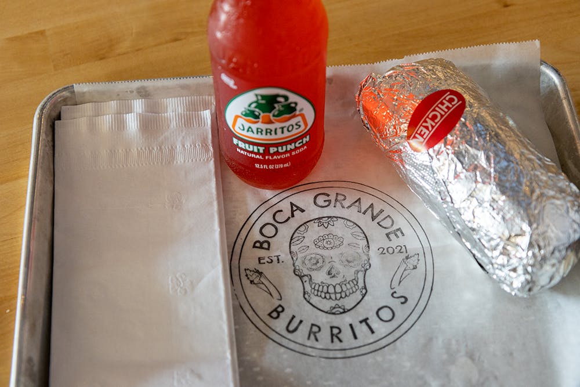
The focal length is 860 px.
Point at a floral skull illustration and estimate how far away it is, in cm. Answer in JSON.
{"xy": [330, 263], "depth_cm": 49.4}
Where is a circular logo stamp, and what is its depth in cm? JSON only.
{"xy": [333, 268], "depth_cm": 49.3}
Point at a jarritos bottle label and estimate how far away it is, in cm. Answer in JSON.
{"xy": [269, 119], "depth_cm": 46.9}
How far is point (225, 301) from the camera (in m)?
0.474
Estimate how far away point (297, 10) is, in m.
0.440
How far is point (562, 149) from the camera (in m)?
0.527
